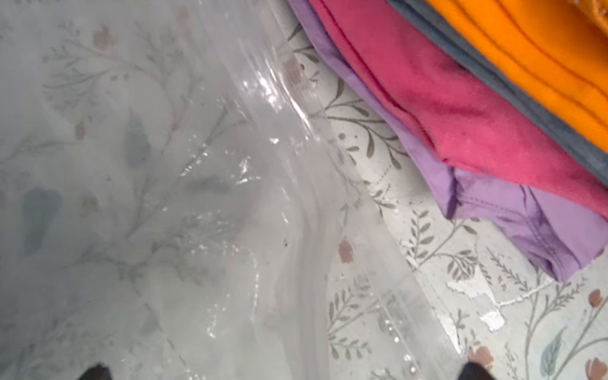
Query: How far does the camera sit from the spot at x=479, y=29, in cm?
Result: That's 16 cm.
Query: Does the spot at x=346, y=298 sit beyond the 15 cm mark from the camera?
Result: Yes
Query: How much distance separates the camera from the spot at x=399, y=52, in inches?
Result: Its depth is about 9 in.
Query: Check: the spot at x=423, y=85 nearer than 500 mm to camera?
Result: Yes
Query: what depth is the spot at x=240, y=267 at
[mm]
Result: The camera is 235 mm from the spot at x=240, y=267.
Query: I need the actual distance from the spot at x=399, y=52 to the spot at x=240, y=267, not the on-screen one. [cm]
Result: 13 cm or so.
